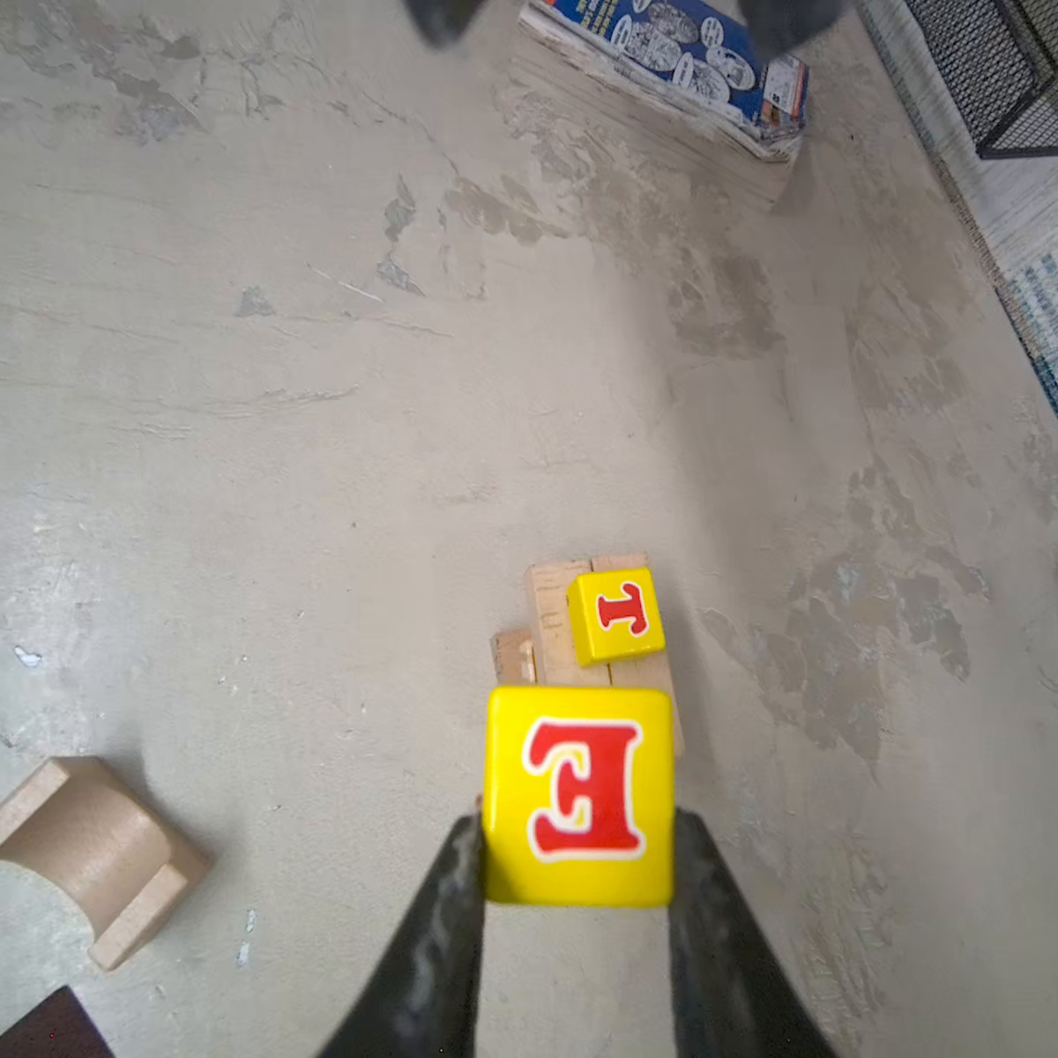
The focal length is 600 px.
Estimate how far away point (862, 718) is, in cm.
31.8
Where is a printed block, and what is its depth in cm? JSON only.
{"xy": [577, 813], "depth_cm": 8.8}
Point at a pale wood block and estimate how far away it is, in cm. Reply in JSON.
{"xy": [70, 824], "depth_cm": 20.0}
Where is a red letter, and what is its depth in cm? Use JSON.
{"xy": [582, 751], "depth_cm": 9.0}
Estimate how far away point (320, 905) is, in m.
0.23
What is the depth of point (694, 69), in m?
0.40
